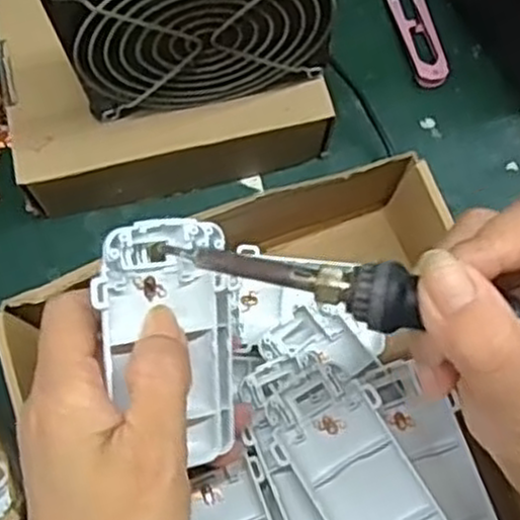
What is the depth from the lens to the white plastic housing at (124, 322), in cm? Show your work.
Edge pixels: (190, 218), (190, 469)
Real size parallel to the image plane ≈ 9.6 cm
Size in pixels = 469 − 218 = 251 px
Focal length ≈ 760 px
Distance from the camera = focal length × real size / size in pixels = 760 × 9.6 / 251 = 29.1 cm
